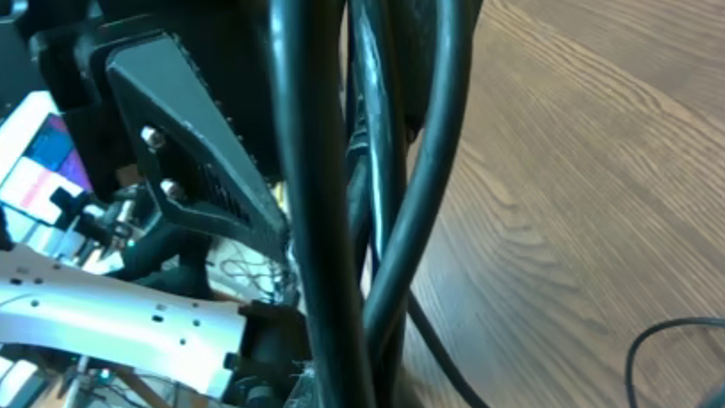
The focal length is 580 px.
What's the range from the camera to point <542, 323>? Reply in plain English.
Point <542, 323> is at a depth of 465 mm.
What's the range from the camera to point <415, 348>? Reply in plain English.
Point <415, 348> is at a depth of 566 mm.
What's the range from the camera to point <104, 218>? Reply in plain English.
Point <104, 218> is at a depth of 2016 mm.
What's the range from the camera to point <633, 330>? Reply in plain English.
Point <633, 330> is at a depth of 400 mm.
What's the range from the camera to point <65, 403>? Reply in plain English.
Point <65, 403> is at a depth of 1369 mm.
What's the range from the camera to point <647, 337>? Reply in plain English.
Point <647, 337> is at a depth of 388 mm.
